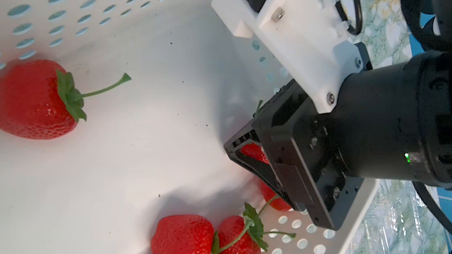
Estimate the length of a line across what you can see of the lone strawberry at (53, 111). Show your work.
Real size ≈ 3.6 cm
Opposite edges: (49, 138), (62, 67)
Size in pixels = √((62 − 49)² + (138 − 67)²) = 72 px
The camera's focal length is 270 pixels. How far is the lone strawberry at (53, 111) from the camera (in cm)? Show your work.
Distance from the camera = focal length × real size / size in pixels = 270 × 3.6 / 72 = 13.5 cm
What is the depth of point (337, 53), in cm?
15.0
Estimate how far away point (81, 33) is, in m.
0.15
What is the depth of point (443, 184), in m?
0.12
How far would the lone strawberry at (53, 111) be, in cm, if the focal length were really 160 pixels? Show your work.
Distance from the camera = focal length × real size / size in pixels = 160 × 3.6 / 72 = 8.0 cm
